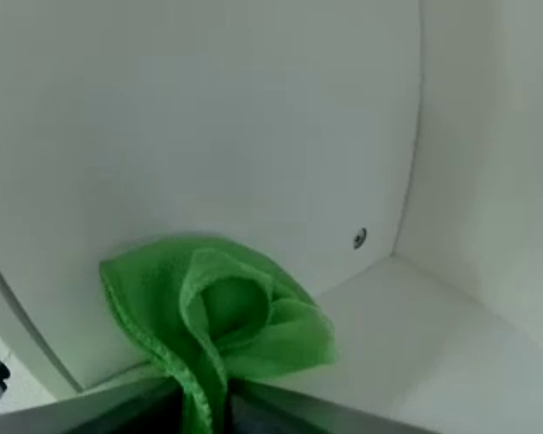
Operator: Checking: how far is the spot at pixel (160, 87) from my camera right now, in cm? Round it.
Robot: Approximately 8 cm.
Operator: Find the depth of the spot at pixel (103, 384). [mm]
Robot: Approximately 96 mm.
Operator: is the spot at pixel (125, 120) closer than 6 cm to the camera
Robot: No.
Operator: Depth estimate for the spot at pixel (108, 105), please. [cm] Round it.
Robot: Approximately 7 cm.
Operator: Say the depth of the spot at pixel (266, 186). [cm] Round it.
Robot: Approximately 12 cm.
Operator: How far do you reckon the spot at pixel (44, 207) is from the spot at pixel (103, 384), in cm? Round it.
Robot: Approximately 10 cm.
